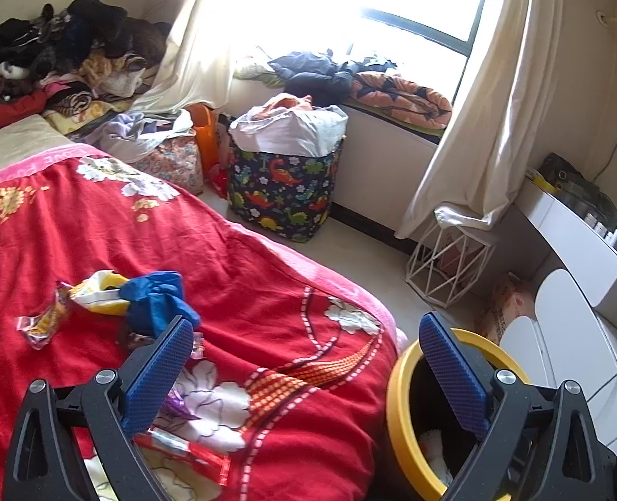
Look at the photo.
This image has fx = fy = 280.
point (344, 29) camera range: 163 cm.
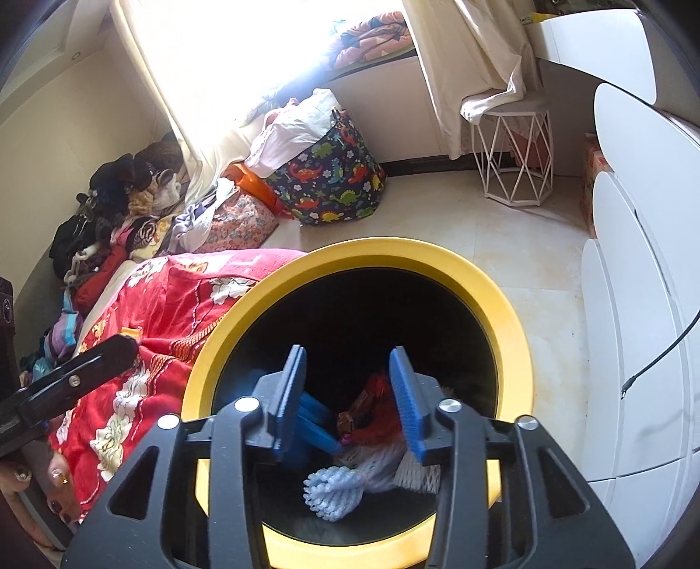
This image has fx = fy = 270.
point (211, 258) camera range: 44 cm.
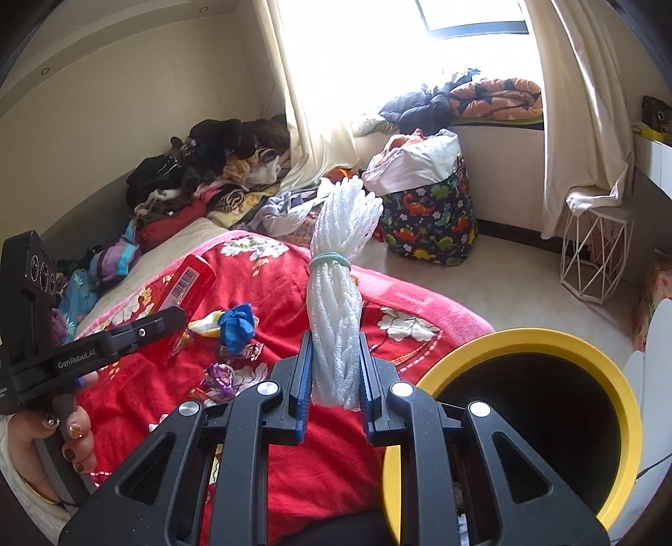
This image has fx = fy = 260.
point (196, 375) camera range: 30 cm.
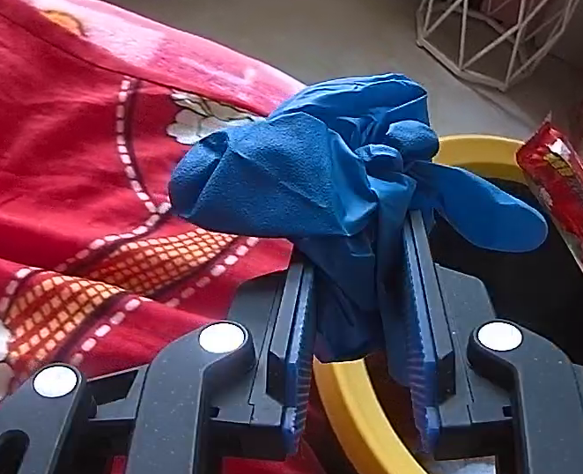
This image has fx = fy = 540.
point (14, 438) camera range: 7 cm.
